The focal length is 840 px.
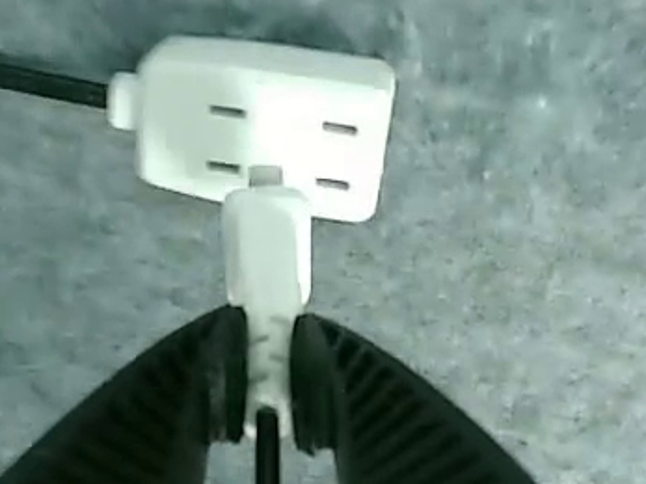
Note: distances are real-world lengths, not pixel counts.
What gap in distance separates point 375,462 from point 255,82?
3.30 inches

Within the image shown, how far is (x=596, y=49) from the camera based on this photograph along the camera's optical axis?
0.552 feet

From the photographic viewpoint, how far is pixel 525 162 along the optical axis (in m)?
0.18

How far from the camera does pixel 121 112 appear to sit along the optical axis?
0.17 metres

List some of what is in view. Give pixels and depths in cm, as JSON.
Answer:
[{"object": "white outlet block", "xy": [265, 118], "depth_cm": 16.2}, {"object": "small white two-prong plug", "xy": [269, 252], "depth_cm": 13.3}]

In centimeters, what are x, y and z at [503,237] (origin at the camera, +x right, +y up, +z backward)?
(4.0, 0.1, -18.6)

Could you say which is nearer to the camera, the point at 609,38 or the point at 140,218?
the point at 609,38

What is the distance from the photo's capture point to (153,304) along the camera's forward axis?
199mm

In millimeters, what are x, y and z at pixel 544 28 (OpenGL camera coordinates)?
(45, 43, -167)

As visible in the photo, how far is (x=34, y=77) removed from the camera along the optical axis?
0.17 meters

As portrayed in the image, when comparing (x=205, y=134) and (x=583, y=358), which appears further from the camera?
(x=583, y=358)

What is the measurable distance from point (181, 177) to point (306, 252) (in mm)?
45

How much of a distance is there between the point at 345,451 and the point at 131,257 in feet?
0.34

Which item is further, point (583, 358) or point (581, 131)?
point (583, 358)

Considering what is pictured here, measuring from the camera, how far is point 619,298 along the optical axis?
0.631 ft

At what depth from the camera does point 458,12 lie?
0.546ft

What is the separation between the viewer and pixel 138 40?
172 mm

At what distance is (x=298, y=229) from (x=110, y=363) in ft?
0.30
